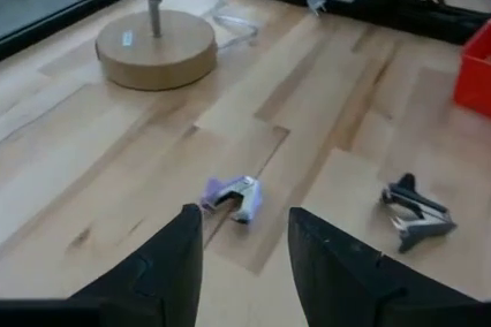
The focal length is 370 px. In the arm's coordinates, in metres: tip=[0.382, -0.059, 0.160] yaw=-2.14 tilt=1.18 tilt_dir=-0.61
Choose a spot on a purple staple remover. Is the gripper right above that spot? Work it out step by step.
Purple staple remover: at (234, 195)
Spot straight below the gripper: below the image
Gap right in the image ≈ 0.020 m
Gap up in the image ≈ 0.135 m
Image right, in the arm's axes = (cos(yaw), sin(yaw)) = (cos(-2.14), sin(-2.14)) = (-0.539, -0.842)
Image up, in the arm's axes = (-sin(yaw), cos(yaw)) = (0.842, -0.539)
Move = gap right * image right + gap up * image up = 0.020 * (-0.539, -0.842) + 0.135 * (0.842, -0.539) = (0.103, -0.090) m
Target = tip + move = (0.382, -0.059) + (0.103, -0.090) = (0.485, -0.149) m
Length of the move = sqrt(0.103^2 + (-0.090)^2) = 0.137 m
Lined up (within 0.02 m)? 0.137 >= 0.02, so no
